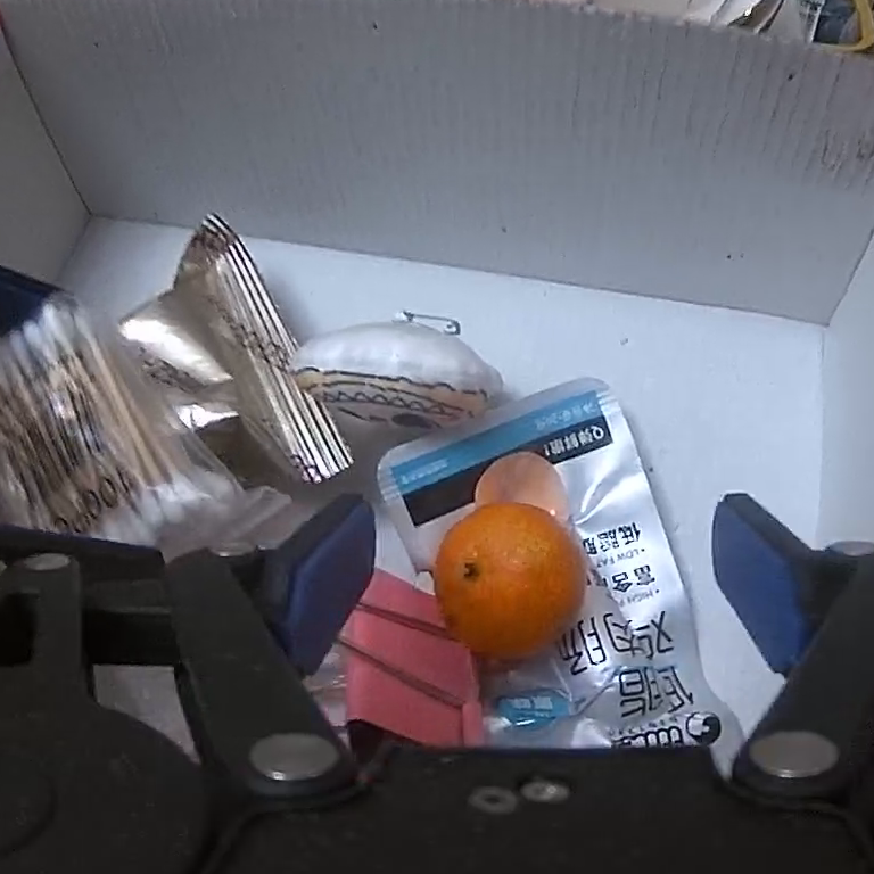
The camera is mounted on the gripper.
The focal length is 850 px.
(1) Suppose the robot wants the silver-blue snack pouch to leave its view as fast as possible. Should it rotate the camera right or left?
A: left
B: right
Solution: A: left
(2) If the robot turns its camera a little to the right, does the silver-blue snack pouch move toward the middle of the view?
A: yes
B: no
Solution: A: yes
